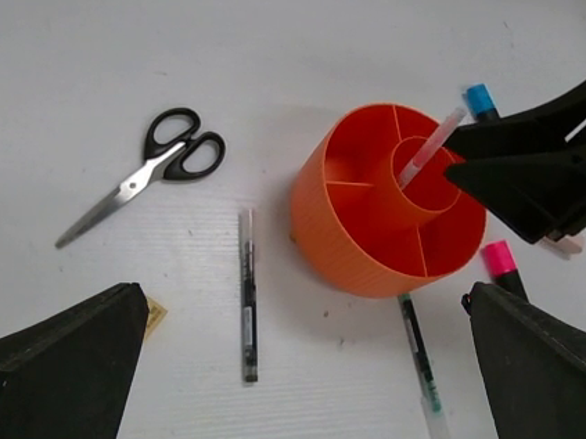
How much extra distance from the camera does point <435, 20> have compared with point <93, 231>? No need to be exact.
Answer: 23 cm
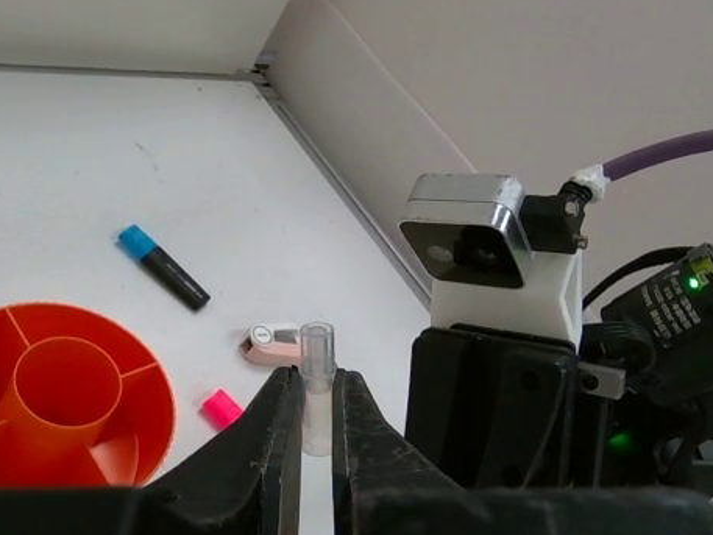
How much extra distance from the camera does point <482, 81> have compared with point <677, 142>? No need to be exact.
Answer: 59 cm
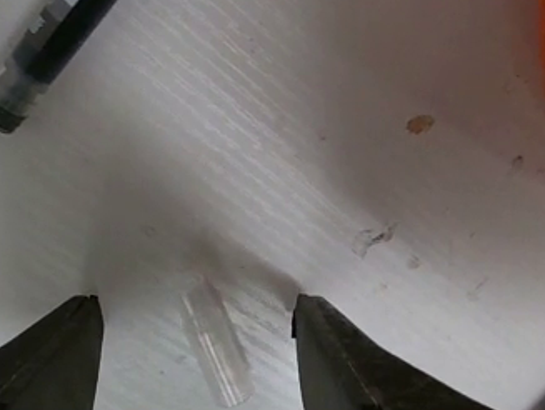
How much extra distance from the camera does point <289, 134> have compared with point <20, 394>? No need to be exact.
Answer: 5 cm
